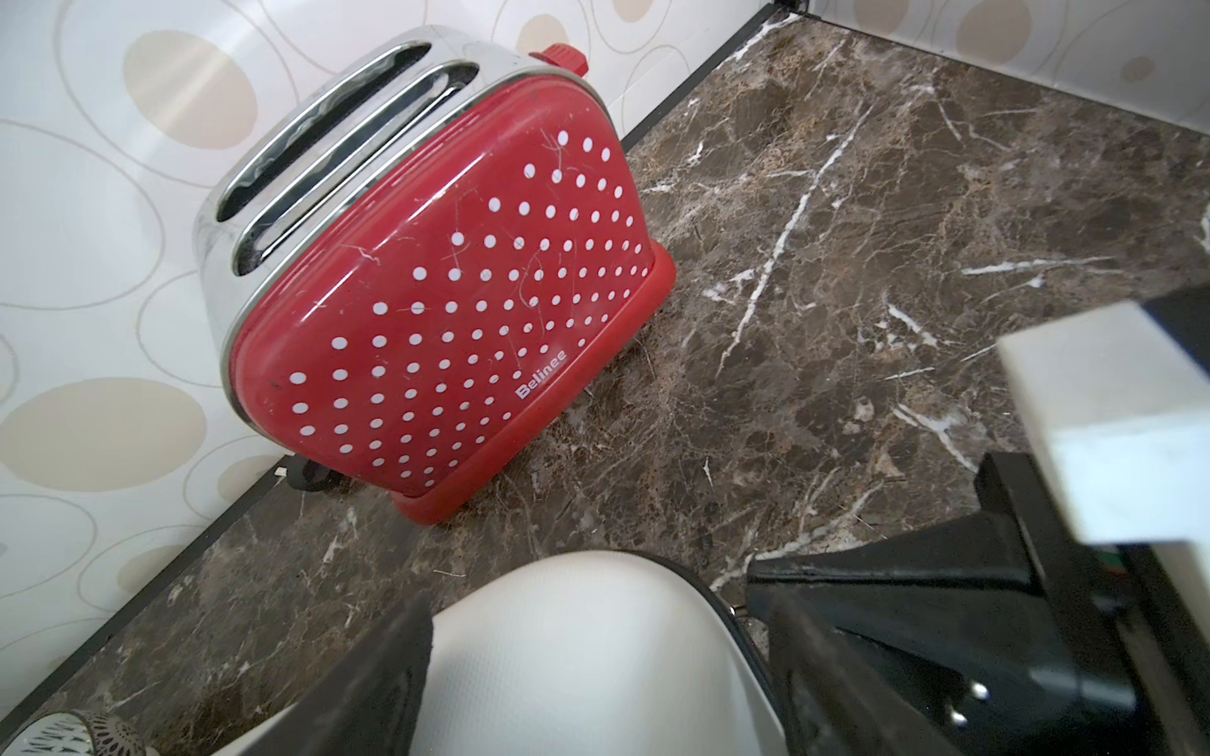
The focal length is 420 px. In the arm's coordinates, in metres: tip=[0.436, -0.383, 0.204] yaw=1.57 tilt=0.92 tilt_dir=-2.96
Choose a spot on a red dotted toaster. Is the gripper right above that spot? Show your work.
Red dotted toaster: at (446, 315)
Where the gripper would land: (674, 595)
Gap right in the image ≈ -0.097 m
Gap up in the image ≈ 0.127 m
Image right, in the arm's axes = (cos(yaw), sin(yaw)) = (cos(1.57), sin(1.57)) = (0.001, 1.000)
Image up, in the arm's axes = (-sin(yaw), cos(yaw)) = (-1.000, 0.001)
Move = gap right × image right + gap up × image up = -0.097 × (0.001, 1.000) + 0.127 × (-1.000, 0.001) = (-0.127, -0.097) m
New position = tip + move = (0.436, -0.383) + (-0.127, -0.097) = (0.309, -0.480) m
Length of the move = √((-0.127)² + (-0.097)²) = 0.160 m
Lined up (within 0.02 m)? 0.160 ≥ 0.02, so no
